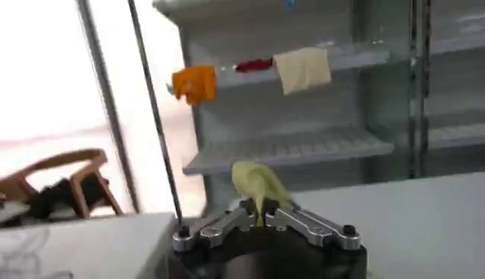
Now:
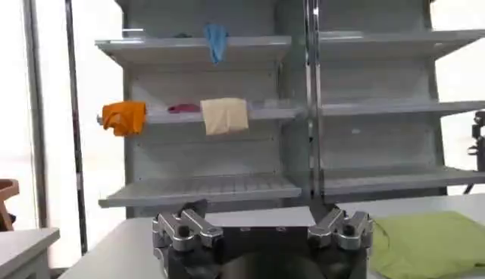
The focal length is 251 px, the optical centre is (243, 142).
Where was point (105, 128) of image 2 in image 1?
[178, 97]
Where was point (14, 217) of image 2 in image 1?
[107, 180]
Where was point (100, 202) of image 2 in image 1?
[183, 170]
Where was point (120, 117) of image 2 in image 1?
[191, 84]
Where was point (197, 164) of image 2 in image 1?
[267, 123]
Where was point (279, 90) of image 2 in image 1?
[356, 28]
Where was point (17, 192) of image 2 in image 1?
[106, 160]
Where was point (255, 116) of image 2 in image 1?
[337, 66]
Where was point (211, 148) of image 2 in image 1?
[281, 104]
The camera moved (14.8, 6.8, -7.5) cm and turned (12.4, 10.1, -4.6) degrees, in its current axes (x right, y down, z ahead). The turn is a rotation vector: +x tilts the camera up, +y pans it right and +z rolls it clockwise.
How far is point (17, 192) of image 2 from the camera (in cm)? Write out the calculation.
Match in image 1: (106, 160)
Lens distortion: small
With the camera's turn undone = (106, 160) rotated by (-12.4, -10.1, 4.6) degrees = (31, 207)
Shift in y = 207 - 192 = 15 px
Pixels from centre = 207 - 142 = 65 px
Depth = (focal length * move down - pixels from centre * move ahead) / shift = (251 * 6.8 - 65 * (-7.5)) / 15 = (1706.8 - (-487.5)) / 15 = 2194.3 / 15 = 146.3 cm
